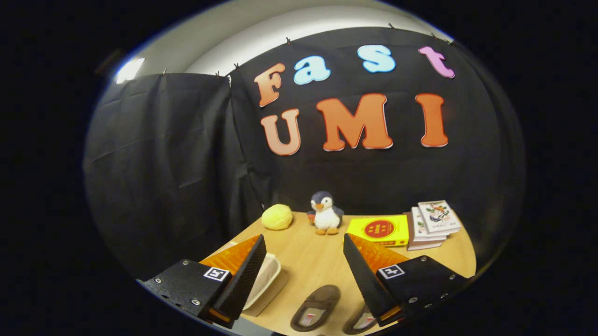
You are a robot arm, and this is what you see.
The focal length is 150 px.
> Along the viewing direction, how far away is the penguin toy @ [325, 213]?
Approximately 67.4 centimeters.
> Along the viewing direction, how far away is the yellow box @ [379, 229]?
Approximately 54.3 centimeters.
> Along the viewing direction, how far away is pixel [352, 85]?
Approximately 64.9 centimeters.
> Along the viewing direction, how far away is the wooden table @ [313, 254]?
Approximately 54.3 centimeters.
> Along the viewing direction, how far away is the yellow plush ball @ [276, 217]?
Approximately 73.1 centimeters.
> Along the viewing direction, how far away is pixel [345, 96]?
Approximately 69.2 centimeters.
